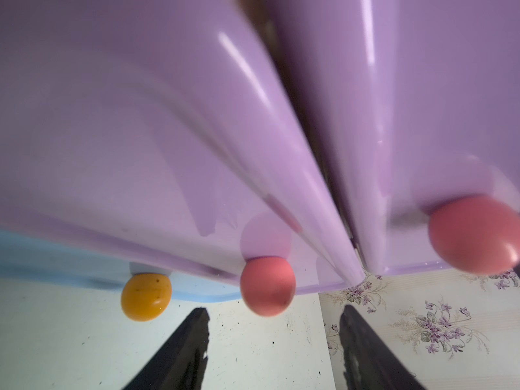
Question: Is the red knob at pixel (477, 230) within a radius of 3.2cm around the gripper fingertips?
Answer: No

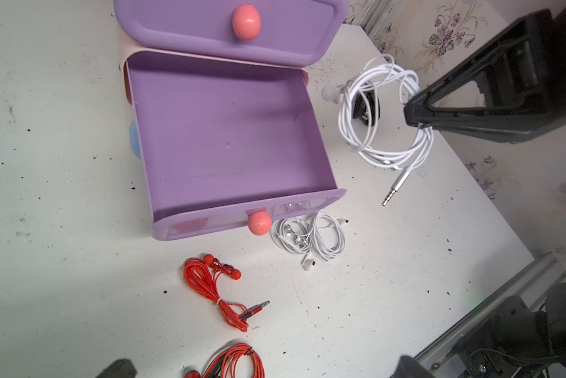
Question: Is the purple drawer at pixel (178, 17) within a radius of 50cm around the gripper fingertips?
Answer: Yes

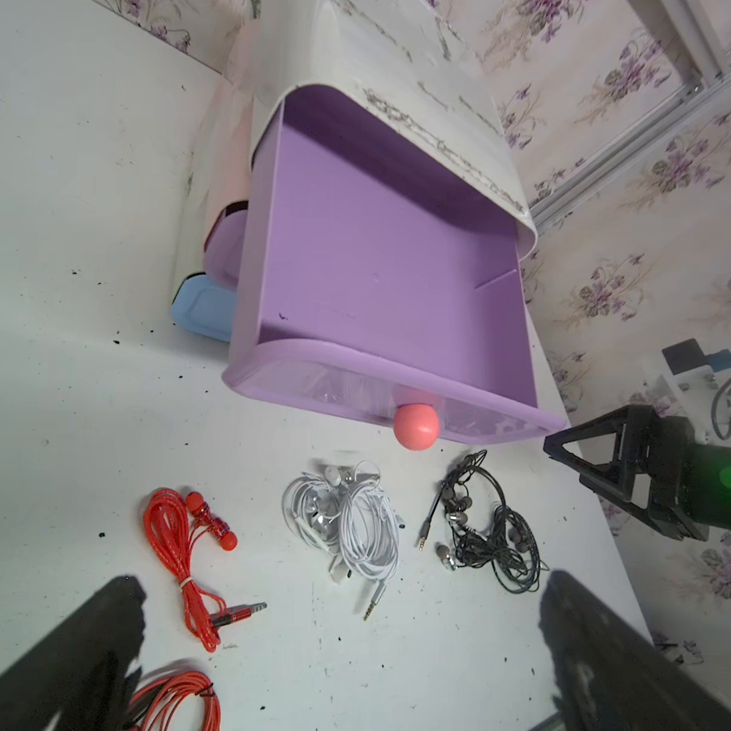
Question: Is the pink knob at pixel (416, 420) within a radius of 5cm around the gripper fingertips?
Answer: No

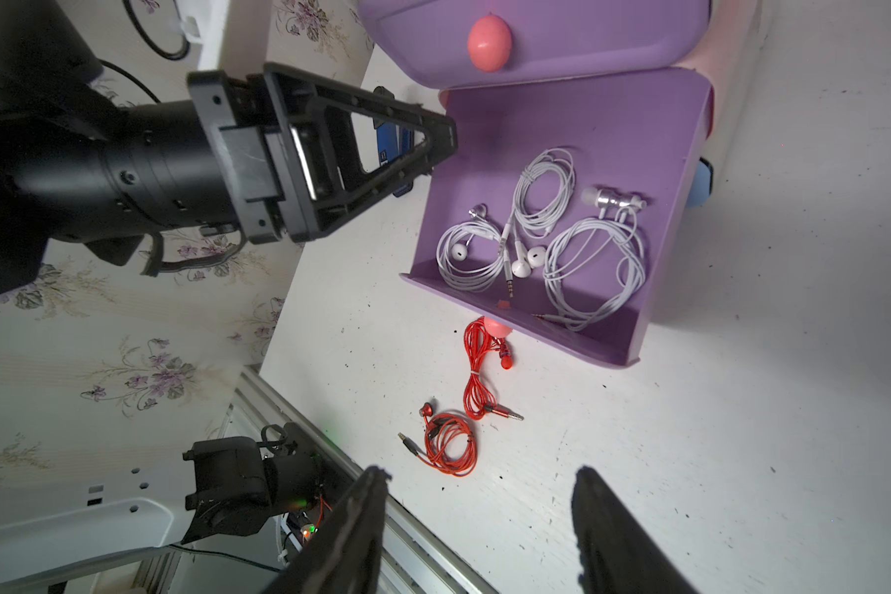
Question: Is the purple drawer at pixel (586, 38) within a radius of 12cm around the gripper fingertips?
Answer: No

